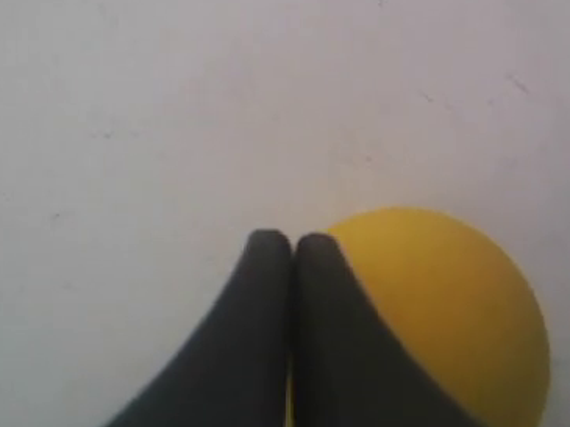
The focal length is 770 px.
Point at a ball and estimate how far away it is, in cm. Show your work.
Position in the image: (467, 318)
Opposite edges: (380, 210), (544, 407)
Span in pixels = sqrt((544 - 380)**2 + (407 - 210)**2) = 256 px
Real span ~ 5.0 cm
Depth = focal length * real span / span in pixels = 770 * 5.0 / 256 = 15.0 cm
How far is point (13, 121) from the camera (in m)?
0.195
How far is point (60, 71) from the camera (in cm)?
19.7
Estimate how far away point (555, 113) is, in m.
0.211
